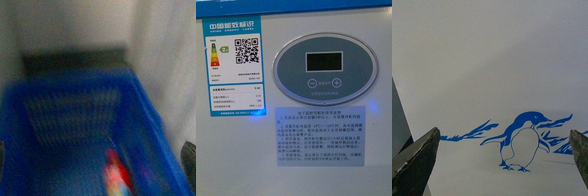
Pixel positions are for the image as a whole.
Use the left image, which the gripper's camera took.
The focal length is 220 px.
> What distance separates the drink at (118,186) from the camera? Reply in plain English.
The camera is 54.3 centimeters from the drink at (118,186).
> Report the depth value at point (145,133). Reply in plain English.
42.7 centimeters.
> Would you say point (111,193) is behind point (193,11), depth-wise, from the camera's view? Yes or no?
Yes
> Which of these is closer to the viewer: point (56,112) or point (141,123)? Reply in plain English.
Point (141,123), by the look of it.
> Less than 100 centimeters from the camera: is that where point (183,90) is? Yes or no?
Yes
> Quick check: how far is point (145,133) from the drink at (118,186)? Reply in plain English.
Straight line: 19.5 centimeters.
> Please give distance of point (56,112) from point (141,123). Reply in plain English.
Somewhere around 22.3 centimeters.
